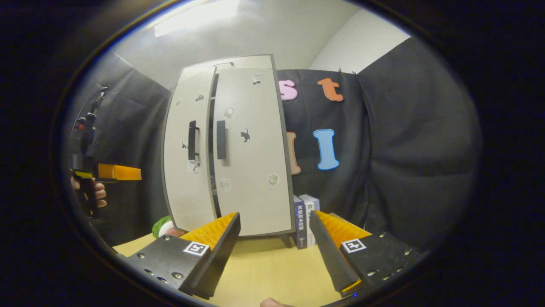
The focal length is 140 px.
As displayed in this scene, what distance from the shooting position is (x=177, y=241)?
0.061 meters

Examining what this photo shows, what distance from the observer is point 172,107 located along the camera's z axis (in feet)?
1.476

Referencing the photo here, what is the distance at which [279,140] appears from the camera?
1.558 ft

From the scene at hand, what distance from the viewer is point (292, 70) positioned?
0.963 m

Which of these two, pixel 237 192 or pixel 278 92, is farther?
pixel 278 92

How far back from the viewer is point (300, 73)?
0.962 metres

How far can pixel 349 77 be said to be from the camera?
950 mm

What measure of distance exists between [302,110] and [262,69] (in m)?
0.493

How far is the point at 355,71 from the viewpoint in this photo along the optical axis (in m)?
0.963

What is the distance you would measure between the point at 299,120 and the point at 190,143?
0.734 metres

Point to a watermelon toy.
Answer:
[164, 224]

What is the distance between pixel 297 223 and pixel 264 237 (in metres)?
0.228

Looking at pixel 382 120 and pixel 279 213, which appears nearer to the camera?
pixel 279 213

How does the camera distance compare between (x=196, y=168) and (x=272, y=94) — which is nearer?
(x=196, y=168)

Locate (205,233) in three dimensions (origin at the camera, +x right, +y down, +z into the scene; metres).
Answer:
(-0.059, 0.076, 0.090)

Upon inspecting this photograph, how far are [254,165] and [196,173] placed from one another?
0.198m

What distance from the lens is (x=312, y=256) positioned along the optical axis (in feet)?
1.232

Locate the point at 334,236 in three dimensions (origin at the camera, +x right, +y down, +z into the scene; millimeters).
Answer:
(51, 75, 87)
